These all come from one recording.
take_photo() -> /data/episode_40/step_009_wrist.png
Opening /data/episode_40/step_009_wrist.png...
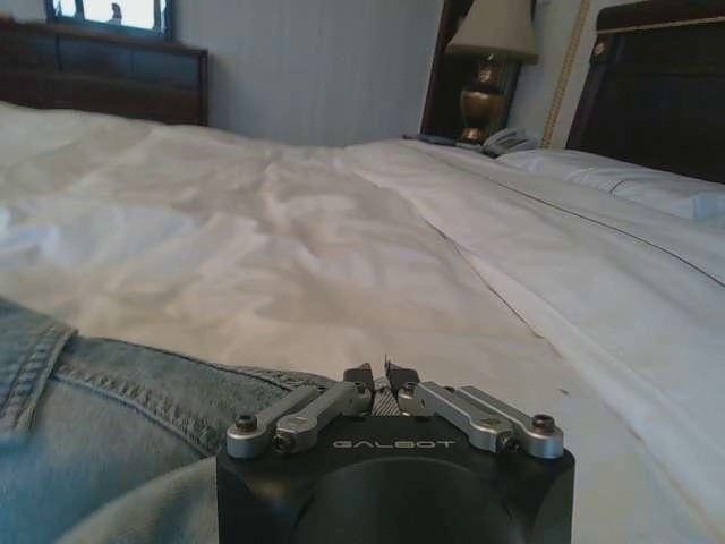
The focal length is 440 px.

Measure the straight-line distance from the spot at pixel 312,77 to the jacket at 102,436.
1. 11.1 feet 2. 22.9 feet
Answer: 1. 11.1 feet
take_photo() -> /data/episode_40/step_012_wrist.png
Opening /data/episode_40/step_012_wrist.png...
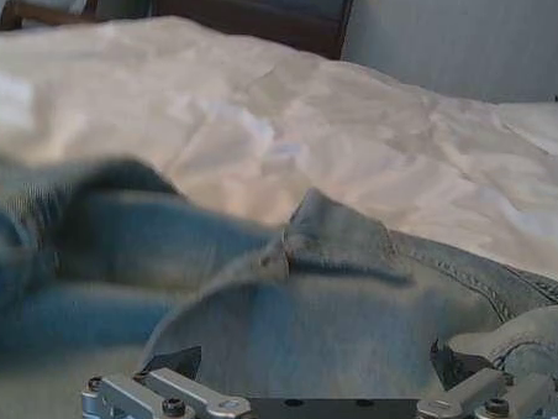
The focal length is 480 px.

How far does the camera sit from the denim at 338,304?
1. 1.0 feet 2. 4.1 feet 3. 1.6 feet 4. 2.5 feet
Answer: 1. 1.0 feet
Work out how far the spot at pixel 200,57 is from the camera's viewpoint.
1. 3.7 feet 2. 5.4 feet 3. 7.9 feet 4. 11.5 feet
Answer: 1. 3.7 feet
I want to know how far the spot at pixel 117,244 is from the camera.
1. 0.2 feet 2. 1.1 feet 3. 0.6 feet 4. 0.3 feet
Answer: 2. 1.1 feet
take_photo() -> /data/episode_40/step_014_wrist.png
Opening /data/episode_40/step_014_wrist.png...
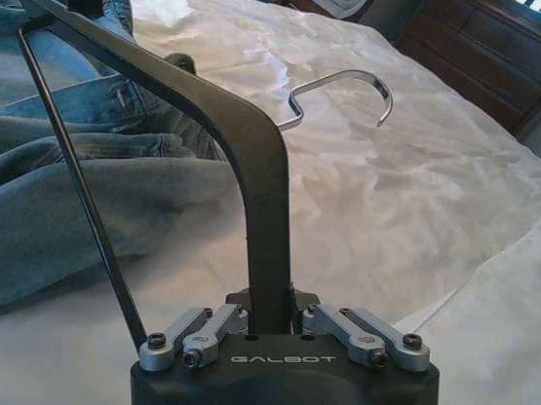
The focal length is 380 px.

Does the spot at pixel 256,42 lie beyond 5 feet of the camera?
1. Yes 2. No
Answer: 2. No
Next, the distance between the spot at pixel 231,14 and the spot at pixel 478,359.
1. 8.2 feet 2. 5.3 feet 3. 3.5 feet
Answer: 3. 3.5 feet
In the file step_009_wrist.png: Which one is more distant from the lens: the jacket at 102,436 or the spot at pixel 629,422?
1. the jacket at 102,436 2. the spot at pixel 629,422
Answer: 2. the spot at pixel 629,422
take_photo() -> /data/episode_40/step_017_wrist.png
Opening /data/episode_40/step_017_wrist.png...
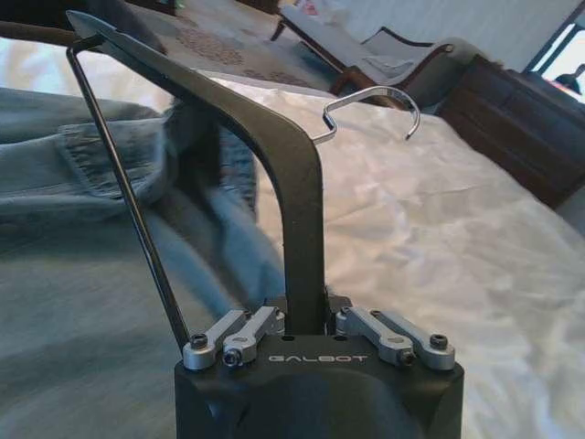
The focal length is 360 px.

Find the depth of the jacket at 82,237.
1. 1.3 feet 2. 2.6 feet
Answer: 1. 1.3 feet
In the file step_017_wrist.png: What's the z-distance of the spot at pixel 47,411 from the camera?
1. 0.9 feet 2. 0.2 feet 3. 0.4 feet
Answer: 1. 0.9 feet
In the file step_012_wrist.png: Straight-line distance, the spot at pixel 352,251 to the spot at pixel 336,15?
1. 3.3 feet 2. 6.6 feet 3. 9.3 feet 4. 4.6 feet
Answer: 3. 9.3 feet
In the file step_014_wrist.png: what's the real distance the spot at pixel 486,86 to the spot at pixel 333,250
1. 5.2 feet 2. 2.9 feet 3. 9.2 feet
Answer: 3. 9.2 feet
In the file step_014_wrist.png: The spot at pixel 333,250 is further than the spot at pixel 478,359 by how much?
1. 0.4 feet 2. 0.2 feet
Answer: 1. 0.4 feet
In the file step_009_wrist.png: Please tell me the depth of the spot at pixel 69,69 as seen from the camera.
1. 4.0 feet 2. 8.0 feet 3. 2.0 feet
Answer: 2. 8.0 feet
